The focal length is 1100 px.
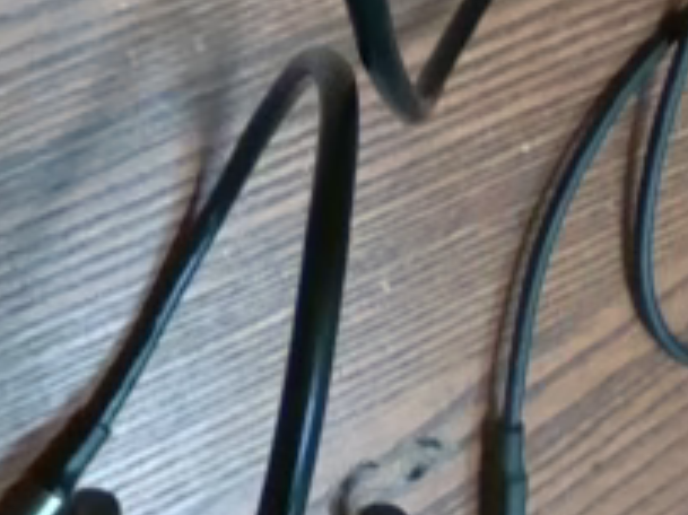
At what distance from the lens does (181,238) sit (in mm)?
214

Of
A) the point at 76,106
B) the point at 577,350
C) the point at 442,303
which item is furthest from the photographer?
the point at 577,350

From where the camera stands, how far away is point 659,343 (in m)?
0.279

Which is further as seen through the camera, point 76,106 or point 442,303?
point 442,303

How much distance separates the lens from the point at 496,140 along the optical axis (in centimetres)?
23.8

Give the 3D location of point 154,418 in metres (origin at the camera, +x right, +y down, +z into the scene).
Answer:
(-0.039, 0.033, 0.227)

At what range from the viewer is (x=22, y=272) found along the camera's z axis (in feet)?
0.664

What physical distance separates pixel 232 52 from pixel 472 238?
0.237ft

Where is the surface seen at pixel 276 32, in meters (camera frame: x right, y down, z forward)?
(-0.013, -0.043, 0.207)

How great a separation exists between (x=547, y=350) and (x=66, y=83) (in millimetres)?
133

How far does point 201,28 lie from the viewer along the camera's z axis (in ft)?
0.655

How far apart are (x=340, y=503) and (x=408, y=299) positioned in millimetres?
51

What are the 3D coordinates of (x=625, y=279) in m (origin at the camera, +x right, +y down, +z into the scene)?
(0.066, 0.005, 0.270)

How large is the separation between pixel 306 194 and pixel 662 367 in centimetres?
11.5

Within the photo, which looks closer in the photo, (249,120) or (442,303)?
(249,120)

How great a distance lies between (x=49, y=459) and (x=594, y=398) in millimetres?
134

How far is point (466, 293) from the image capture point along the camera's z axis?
250 mm

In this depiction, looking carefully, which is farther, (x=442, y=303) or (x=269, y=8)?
(x=442, y=303)

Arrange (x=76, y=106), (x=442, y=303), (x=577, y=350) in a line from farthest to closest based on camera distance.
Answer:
(x=577, y=350), (x=442, y=303), (x=76, y=106)

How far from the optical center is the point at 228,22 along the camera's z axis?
202 millimetres

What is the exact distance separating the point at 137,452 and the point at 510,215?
0.095 m

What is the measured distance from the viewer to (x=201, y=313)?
0.222m

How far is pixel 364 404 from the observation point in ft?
0.817
